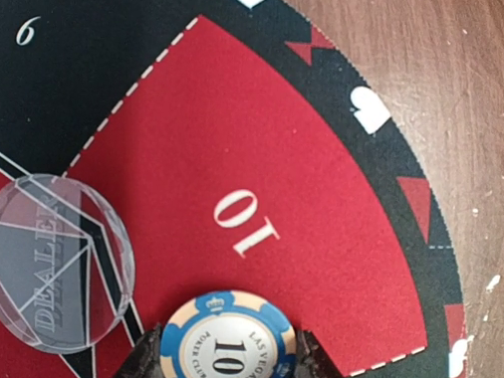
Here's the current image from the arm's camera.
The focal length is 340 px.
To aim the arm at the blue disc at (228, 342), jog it 0.0 cm to the left and 0.9 cm up.
